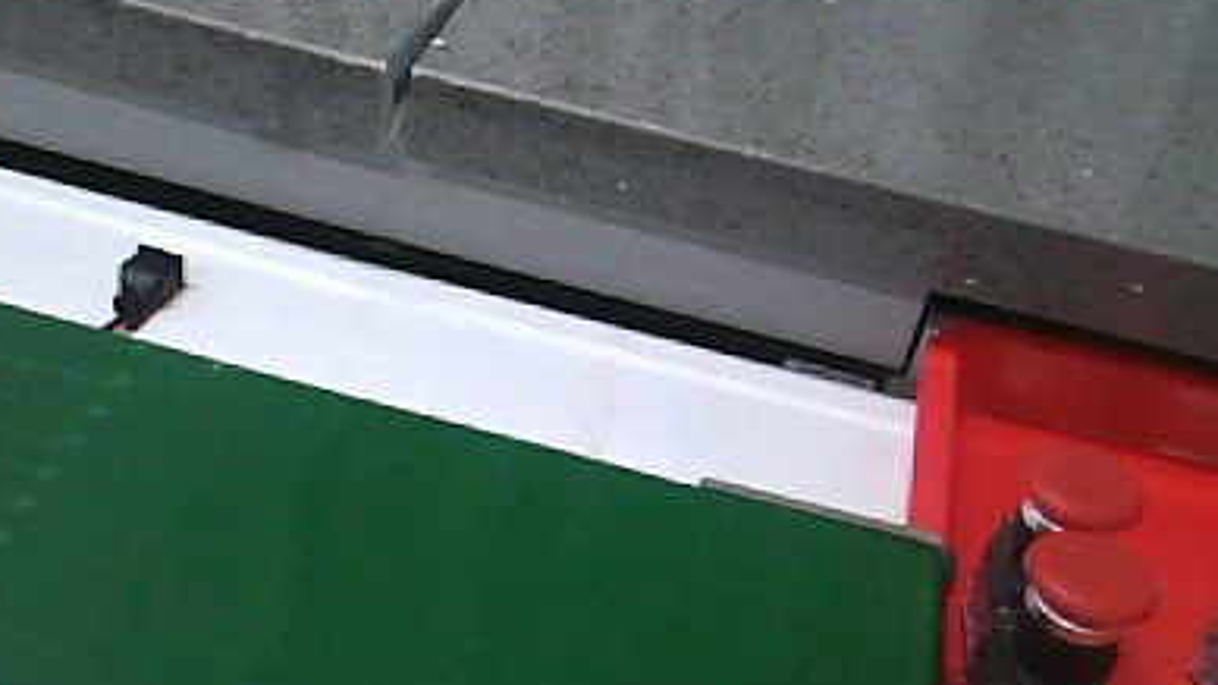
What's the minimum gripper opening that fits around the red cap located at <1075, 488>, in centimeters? Looks like 4 centimeters.
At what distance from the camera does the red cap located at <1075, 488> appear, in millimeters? I'd estimate 475 millimeters.
